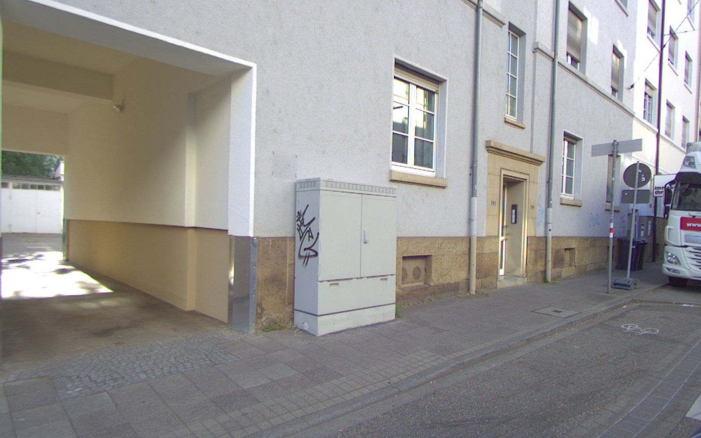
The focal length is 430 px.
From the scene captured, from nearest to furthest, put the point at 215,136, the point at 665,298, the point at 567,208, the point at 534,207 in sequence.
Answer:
the point at 215,136
the point at 665,298
the point at 534,207
the point at 567,208

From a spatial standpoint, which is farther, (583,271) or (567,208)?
(583,271)

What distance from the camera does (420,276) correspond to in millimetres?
7532

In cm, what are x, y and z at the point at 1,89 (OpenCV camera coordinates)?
(-294, -105, 368)

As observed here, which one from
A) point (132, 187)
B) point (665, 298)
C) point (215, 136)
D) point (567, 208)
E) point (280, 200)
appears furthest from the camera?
point (567, 208)

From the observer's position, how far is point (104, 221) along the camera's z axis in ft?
32.3

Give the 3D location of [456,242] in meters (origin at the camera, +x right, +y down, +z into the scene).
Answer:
(1.99, 0.42, 7.97)

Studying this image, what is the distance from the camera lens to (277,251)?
5339 millimetres

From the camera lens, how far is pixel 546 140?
10616 mm

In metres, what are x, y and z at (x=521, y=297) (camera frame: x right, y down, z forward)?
(3.22, 1.42, 7.99)

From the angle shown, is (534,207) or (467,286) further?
(534,207)

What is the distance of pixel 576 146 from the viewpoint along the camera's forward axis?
490 inches

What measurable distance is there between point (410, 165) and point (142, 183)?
4.78m

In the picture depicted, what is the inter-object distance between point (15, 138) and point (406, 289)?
11.5 metres

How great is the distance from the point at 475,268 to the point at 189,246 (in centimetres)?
516

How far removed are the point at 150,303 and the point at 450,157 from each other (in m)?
5.56

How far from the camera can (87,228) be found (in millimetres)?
11048

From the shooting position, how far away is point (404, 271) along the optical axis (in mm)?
7249

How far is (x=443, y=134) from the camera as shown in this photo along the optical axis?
7.79 metres

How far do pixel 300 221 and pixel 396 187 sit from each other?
6.59 ft

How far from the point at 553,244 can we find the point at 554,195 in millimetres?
1194

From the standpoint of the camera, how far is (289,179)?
5.50 metres

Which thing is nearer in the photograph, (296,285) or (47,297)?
(296,285)
